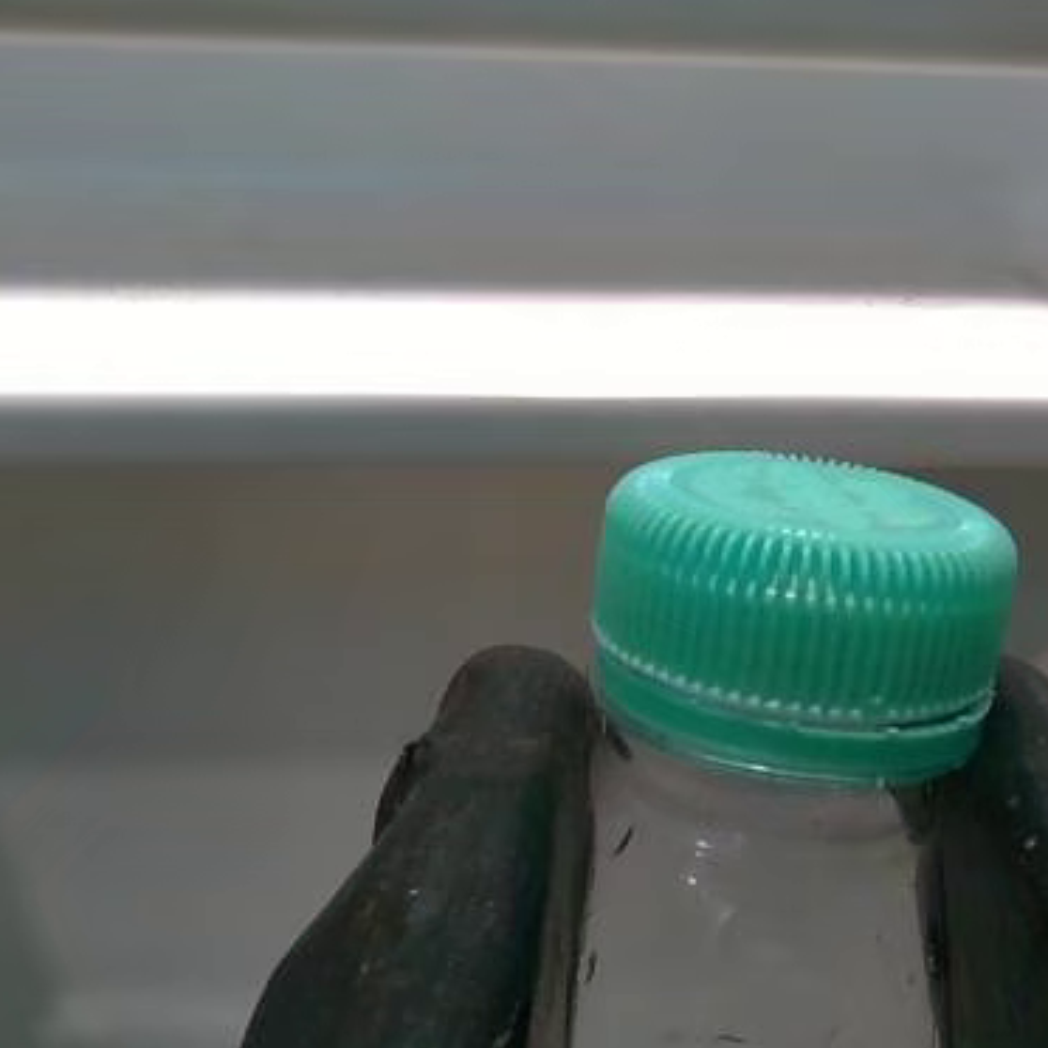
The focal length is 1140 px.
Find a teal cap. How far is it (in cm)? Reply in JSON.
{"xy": [798, 609], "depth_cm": 7.4}
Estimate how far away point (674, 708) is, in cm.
7.9
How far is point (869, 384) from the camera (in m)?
0.12
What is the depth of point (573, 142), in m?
0.12
